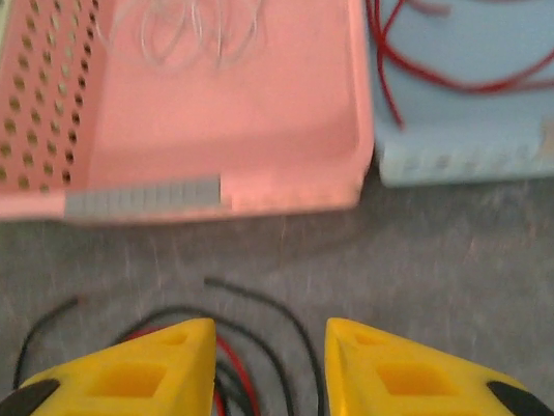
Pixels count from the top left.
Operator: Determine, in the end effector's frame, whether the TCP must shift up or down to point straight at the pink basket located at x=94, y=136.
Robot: down
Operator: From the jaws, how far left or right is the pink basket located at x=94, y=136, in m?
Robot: left: 0.132
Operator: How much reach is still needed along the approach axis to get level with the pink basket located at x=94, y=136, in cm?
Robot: 21.9
